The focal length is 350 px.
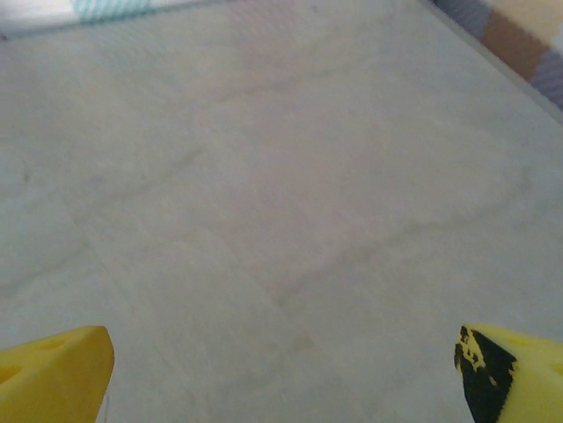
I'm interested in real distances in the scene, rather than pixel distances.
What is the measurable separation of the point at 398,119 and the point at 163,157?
170mm

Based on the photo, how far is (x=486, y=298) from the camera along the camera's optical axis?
0.163 metres

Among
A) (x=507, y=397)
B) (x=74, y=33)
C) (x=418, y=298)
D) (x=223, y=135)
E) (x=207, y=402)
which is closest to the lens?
(x=507, y=397)

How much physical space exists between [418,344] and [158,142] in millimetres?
211

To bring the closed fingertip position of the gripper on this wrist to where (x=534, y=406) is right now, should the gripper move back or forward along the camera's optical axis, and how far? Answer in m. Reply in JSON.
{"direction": "back", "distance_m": 0.027}

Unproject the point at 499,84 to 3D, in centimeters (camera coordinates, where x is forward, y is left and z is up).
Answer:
(26.7, -17.3, 10.0)

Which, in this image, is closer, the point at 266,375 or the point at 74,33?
the point at 266,375

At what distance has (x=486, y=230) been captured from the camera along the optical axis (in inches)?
7.33

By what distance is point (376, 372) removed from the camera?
14.7 centimetres

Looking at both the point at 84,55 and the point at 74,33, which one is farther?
the point at 74,33

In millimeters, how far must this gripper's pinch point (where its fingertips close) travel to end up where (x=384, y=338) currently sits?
81

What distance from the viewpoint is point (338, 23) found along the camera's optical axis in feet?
1.141

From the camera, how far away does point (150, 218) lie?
208 mm

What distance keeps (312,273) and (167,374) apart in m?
0.083

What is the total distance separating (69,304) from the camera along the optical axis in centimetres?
17.8

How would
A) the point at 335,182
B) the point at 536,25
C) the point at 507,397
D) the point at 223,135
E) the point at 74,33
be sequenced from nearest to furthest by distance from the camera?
the point at 507,397, the point at 335,182, the point at 223,135, the point at 536,25, the point at 74,33

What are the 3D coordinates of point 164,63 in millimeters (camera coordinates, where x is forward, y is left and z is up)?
(324, 107, 140)

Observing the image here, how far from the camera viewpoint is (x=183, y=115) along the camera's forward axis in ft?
0.887

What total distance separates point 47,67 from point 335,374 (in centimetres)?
38.0

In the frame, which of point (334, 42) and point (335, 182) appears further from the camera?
point (334, 42)

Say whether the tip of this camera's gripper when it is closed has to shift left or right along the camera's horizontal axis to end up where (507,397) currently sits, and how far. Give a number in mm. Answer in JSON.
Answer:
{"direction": "right", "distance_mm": 48}

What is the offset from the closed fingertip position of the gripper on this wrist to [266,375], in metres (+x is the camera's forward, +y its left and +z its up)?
(0.057, 0.006, -0.036)

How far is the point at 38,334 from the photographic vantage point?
0.168 meters

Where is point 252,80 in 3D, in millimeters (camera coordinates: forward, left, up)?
(294, 22, 112)

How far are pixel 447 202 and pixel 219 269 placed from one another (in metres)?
0.135

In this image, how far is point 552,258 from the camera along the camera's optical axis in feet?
0.569

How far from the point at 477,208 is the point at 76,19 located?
1.527ft
